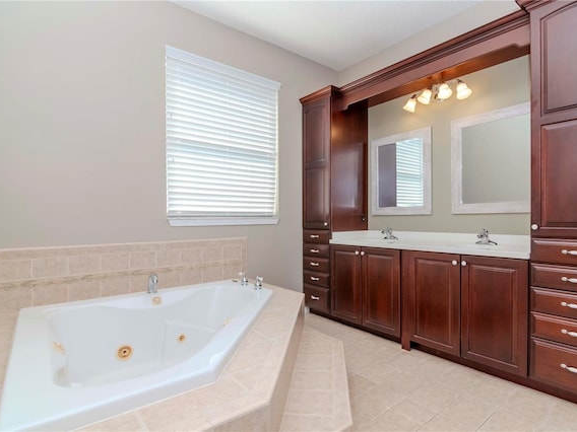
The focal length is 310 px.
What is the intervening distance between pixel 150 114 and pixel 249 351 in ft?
6.46

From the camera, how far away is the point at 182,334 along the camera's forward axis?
2070 mm

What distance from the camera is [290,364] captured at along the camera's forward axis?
144 cm

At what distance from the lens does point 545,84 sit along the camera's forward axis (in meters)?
1.73

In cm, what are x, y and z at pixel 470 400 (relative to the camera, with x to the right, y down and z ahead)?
(103, 104, 172)

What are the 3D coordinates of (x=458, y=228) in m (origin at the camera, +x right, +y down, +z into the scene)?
(1.49, 0.11, 2.67)

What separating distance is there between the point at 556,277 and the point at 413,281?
86 centimetres

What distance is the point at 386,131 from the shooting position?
3.27m

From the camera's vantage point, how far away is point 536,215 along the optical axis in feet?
5.79

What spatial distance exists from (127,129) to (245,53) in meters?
1.36

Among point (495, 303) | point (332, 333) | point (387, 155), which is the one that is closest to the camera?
point (495, 303)

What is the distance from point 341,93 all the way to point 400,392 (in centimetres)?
266

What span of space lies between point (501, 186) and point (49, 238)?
3264 millimetres

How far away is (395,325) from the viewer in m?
2.46

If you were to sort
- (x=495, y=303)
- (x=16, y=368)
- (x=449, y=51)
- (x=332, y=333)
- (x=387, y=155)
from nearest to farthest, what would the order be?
(x=16, y=368) → (x=495, y=303) → (x=449, y=51) → (x=332, y=333) → (x=387, y=155)

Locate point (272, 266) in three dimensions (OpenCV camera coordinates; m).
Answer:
(-0.16, 0.51, 3.14)

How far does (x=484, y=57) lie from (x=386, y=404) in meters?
2.35

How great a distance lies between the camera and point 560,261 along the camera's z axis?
5.47 ft

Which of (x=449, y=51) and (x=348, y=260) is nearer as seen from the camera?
(x=449, y=51)

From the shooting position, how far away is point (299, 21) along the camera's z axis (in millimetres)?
2770

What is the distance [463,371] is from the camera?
80.4 inches

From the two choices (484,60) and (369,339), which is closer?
(484,60)

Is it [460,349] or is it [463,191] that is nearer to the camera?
[460,349]
